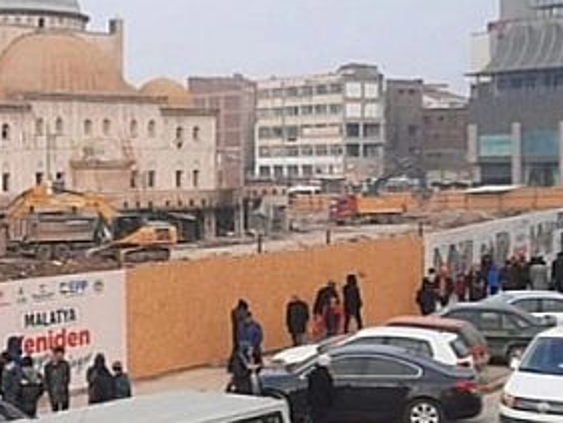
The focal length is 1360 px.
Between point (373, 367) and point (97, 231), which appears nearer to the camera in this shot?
point (373, 367)

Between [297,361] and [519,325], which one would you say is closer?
[297,361]

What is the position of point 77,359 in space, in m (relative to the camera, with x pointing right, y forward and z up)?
(-3.32, 22.06, -2.41)

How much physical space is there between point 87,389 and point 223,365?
4096mm

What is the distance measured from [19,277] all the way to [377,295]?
9.68 meters

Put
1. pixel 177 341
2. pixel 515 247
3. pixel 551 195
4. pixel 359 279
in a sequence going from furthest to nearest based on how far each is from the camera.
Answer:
1. pixel 551 195
2. pixel 515 247
3. pixel 359 279
4. pixel 177 341

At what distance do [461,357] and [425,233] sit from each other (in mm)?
13895

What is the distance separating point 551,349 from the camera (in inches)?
706

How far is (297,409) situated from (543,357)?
3.68 meters

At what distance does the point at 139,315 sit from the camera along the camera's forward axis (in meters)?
23.4

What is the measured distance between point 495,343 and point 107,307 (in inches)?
280

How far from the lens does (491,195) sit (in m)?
77.7

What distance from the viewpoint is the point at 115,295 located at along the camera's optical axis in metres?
22.8

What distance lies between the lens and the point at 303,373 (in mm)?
19602

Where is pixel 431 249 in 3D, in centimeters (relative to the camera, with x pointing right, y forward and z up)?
(366, 3297, -93)

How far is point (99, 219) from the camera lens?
138ft

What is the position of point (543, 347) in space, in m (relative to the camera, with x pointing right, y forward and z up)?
(3.50, 18.00, -1.81)

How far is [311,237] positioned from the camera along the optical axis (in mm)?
45670

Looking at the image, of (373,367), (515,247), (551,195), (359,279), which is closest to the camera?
(373,367)

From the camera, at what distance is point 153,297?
936 inches

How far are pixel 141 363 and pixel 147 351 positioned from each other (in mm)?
257

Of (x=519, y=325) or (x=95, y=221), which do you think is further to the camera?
(x=95, y=221)

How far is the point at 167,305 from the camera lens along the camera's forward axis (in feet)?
79.1
